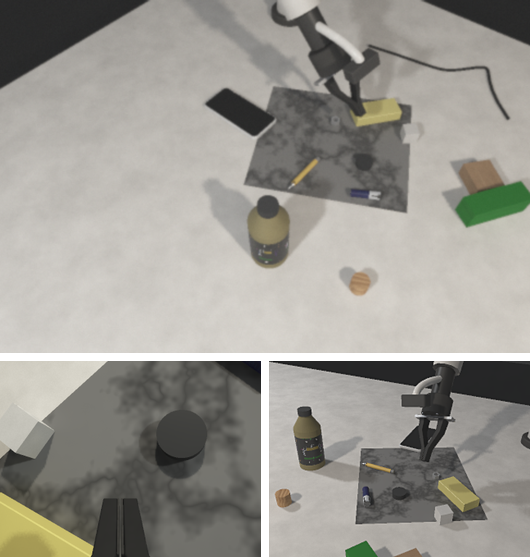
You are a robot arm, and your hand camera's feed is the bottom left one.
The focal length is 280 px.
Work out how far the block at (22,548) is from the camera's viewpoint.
around 17.2 cm
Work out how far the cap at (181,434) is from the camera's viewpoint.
around 17.5 cm
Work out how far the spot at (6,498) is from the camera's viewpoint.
around 19.5 cm
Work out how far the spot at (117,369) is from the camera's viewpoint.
around 20.3 cm
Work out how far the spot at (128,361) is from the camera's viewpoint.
around 20.2 cm
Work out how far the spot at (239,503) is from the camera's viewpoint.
around 17.4 cm
